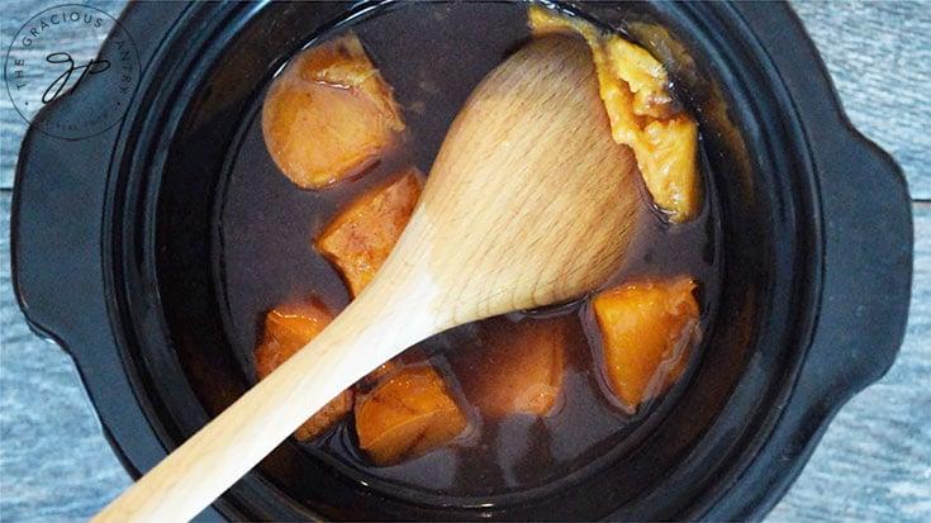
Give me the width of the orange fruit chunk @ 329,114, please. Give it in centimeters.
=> Around 4.5 cm, I'd say.
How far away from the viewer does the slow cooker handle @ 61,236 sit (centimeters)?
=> 46.1 cm.
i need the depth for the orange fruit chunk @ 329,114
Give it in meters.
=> It's 0.525 m away.
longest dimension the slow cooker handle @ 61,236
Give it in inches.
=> Roughly 2.8 in.
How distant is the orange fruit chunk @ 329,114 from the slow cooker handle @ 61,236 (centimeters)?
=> It's about 10.6 cm.
